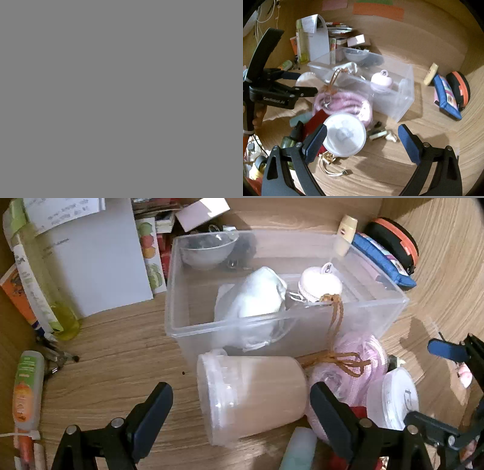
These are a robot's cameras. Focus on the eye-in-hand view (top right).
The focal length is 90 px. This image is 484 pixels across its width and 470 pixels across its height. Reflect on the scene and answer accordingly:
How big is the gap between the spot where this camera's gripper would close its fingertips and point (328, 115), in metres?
0.067

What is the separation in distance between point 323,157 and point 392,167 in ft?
0.407

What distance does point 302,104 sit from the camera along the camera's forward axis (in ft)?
0.675

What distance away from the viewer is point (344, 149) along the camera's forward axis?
11.3cm

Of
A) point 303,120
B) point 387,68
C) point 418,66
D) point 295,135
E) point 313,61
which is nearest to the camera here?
point 295,135

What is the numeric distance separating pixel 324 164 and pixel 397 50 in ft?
1.414

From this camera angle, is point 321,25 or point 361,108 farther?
point 321,25

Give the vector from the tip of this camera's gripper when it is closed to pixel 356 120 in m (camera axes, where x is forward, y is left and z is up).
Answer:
(0.004, 0.009, 0.007)

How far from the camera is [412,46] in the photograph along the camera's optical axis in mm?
286

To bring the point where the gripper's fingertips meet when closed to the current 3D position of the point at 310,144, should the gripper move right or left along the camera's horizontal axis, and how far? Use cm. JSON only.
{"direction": "left", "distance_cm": 4.8}

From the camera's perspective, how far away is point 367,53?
27.9 cm

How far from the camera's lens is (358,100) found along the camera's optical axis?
0.588ft

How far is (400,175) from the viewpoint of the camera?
4.71 inches

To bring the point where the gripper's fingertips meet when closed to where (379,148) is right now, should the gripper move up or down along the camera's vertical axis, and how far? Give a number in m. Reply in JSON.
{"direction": "down", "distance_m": 0.055}

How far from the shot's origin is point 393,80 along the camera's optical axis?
0.992 feet

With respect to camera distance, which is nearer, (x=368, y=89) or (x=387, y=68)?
(x=368, y=89)

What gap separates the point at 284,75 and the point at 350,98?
169mm

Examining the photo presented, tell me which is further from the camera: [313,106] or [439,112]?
[439,112]

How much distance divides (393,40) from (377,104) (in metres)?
0.287

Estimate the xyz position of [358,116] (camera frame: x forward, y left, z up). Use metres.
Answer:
(0.171, 0.006, -0.030)

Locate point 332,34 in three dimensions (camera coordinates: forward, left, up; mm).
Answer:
(264, 108, 241)

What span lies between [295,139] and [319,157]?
0.175 ft

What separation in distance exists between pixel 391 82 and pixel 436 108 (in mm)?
186

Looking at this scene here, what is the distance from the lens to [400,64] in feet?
0.841

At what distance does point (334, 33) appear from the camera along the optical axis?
26.2 cm

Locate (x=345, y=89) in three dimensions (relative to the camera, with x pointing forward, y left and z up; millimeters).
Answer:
(210, 39, 25)

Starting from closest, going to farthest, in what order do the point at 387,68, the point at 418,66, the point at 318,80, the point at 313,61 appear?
the point at 318,80 < the point at 313,61 < the point at 387,68 < the point at 418,66
